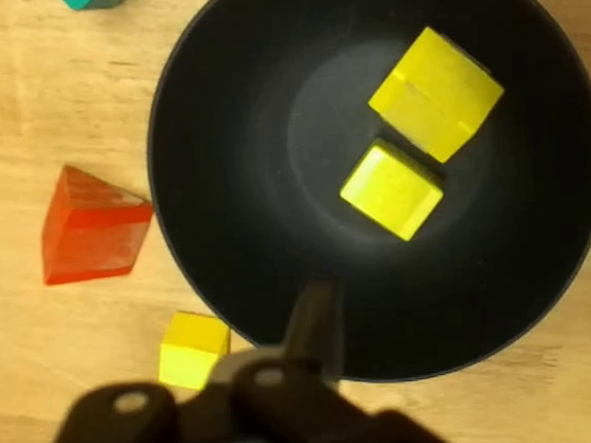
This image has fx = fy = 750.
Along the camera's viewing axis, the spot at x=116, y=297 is 393 mm out.
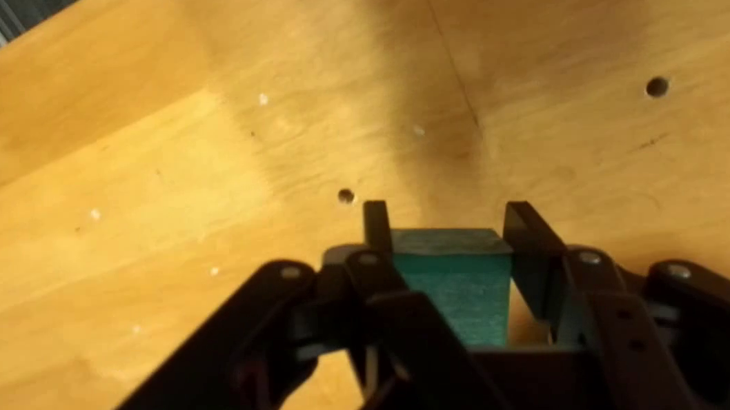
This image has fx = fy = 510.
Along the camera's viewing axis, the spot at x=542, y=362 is 93 mm out.
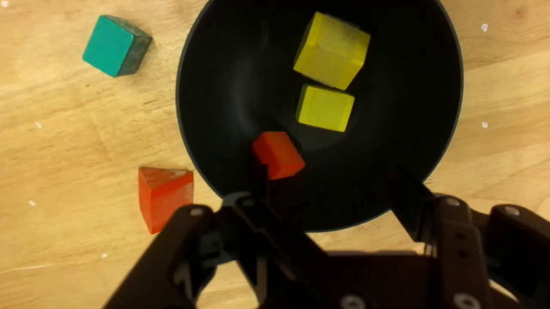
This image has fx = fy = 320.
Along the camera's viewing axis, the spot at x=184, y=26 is 232 mm out.
